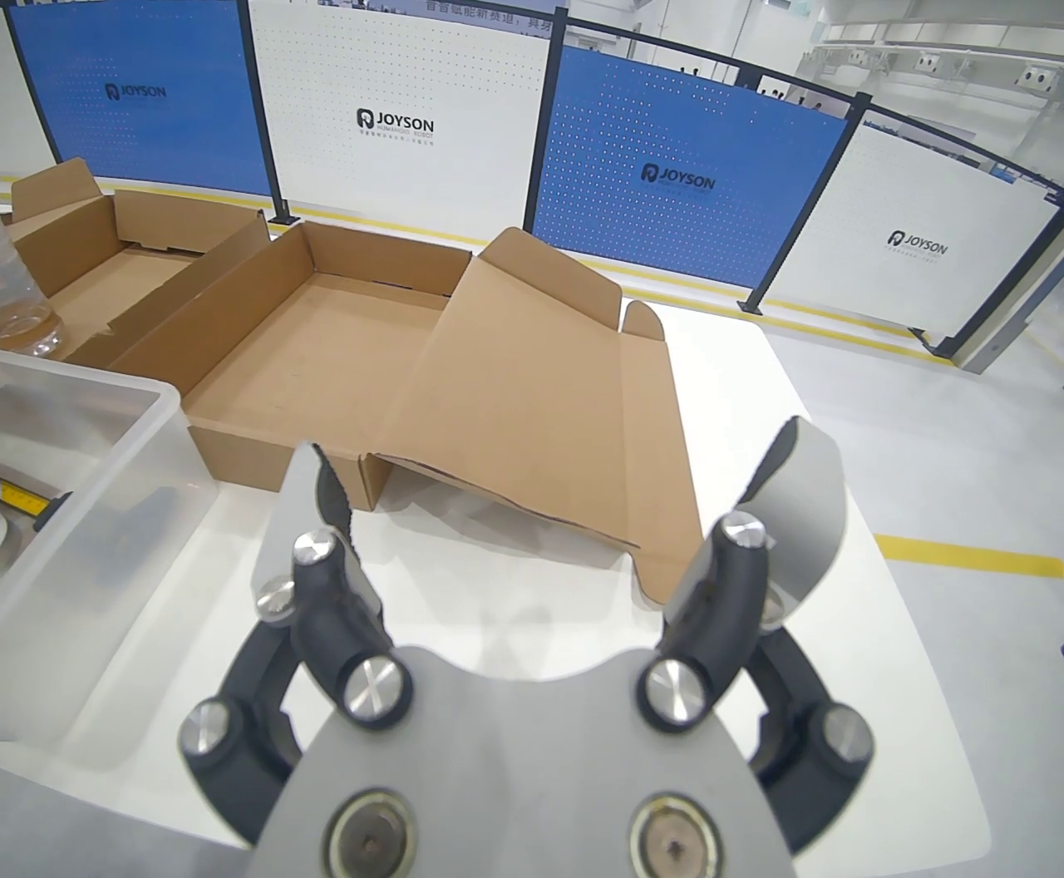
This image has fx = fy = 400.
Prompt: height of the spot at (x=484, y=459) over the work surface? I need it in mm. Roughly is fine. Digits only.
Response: 46

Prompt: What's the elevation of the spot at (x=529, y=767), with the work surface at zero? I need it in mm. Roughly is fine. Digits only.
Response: 214

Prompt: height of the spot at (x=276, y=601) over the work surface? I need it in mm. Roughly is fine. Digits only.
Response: 195

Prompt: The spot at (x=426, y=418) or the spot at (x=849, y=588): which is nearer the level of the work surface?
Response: spot at (x=849, y=588)

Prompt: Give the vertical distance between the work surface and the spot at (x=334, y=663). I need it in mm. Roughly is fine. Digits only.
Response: 203

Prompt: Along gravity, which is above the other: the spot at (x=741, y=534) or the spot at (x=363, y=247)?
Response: spot at (x=741, y=534)

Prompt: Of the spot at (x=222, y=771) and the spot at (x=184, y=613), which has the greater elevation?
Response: spot at (x=222, y=771)

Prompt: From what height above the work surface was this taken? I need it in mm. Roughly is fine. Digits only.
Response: 282

